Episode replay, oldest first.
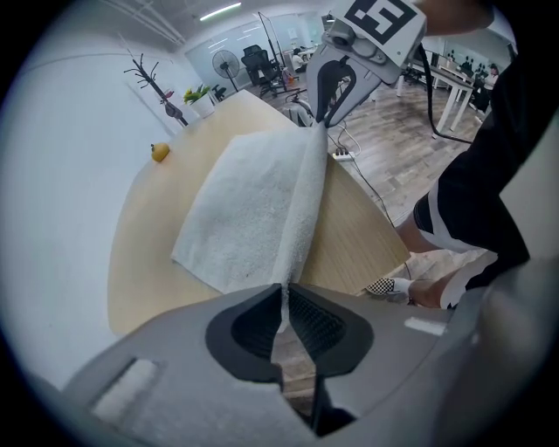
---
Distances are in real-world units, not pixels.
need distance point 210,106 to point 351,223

802 mm

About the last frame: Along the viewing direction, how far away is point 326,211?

148 mm

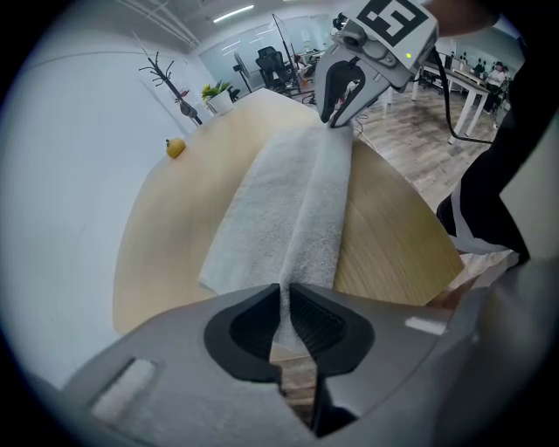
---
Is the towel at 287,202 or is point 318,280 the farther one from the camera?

the towel at 287,202

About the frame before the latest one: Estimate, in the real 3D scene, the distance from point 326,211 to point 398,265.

96 mm

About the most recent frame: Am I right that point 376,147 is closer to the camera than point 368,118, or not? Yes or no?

yes

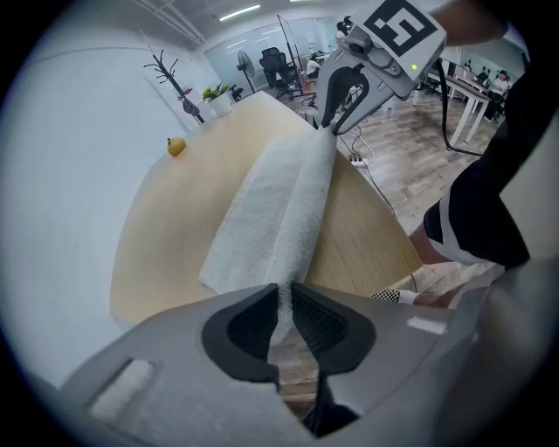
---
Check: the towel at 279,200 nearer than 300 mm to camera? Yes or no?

yes

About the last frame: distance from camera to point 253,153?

260 mm

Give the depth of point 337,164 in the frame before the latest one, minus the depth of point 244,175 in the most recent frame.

-77 mm

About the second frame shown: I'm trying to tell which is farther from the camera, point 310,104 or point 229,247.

point 310,104

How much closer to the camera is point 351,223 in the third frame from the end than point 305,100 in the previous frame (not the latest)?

913 mm

